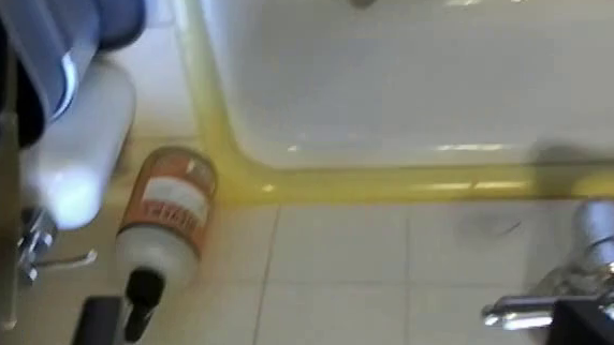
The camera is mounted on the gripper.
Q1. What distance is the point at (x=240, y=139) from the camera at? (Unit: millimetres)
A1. About 676 millimetres.

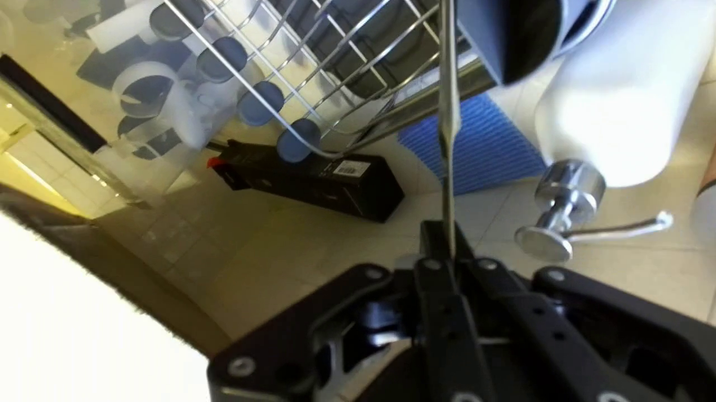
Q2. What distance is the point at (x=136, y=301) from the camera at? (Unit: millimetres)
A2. About 213 millimetres.

